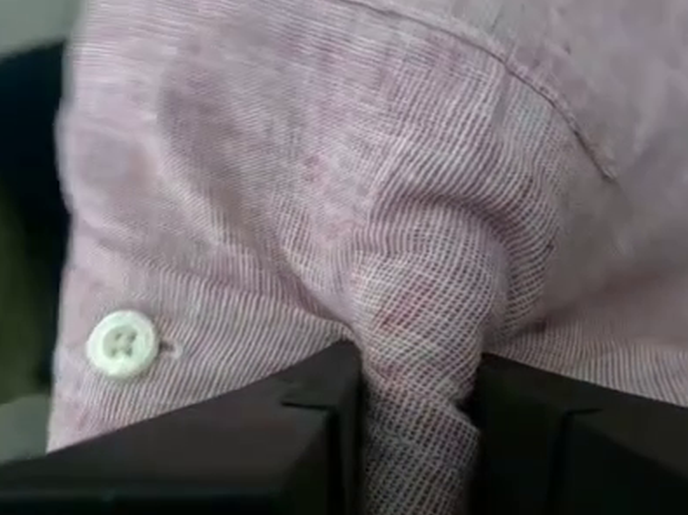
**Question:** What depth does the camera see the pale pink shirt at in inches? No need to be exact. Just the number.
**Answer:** 4

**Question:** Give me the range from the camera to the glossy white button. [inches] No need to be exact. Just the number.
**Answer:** 4

